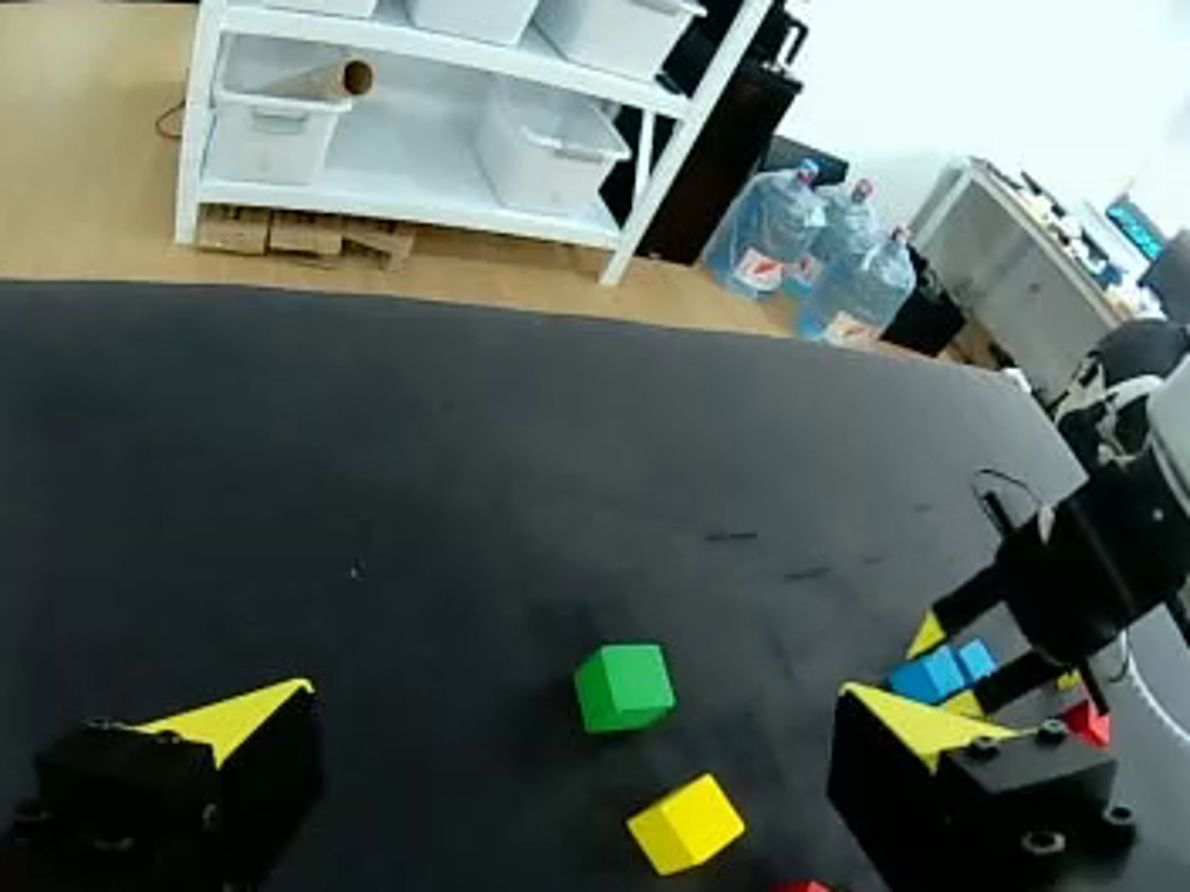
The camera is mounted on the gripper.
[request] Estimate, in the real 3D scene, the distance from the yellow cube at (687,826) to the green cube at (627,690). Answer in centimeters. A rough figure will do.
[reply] Approx. 6 cm.
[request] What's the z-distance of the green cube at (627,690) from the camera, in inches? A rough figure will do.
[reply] Approx. 11 in.
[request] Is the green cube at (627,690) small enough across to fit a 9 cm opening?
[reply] Yes.
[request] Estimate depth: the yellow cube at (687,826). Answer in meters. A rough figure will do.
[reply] Approx. 0.25 m.
